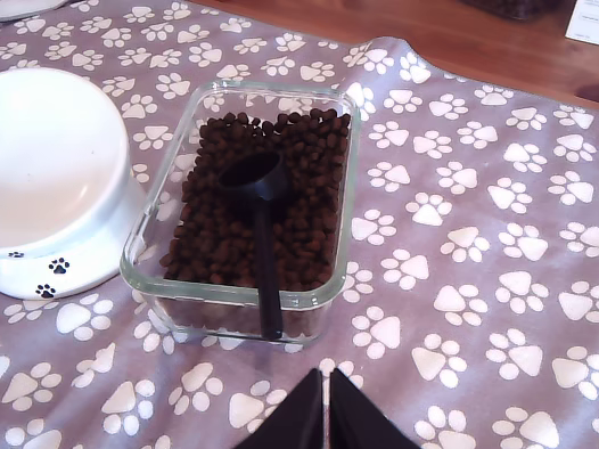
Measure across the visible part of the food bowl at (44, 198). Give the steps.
Real span ≈ 14.8 cm
Opposite edges: (44, 68), (44, 296)
Apparent span = 296 − 68 = 228 px
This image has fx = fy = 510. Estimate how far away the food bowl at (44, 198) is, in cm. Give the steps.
Depth = focal length × real span / apparent span = 510 × 14.8 / 228 = 33.1 cm
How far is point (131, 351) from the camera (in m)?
0.30
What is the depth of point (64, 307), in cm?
32.8
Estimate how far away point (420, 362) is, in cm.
30.4
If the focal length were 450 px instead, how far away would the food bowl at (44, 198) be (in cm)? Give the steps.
Depth = focal length × real span / apparent span = 450 × 14.8 / 228 = 29.2 cm
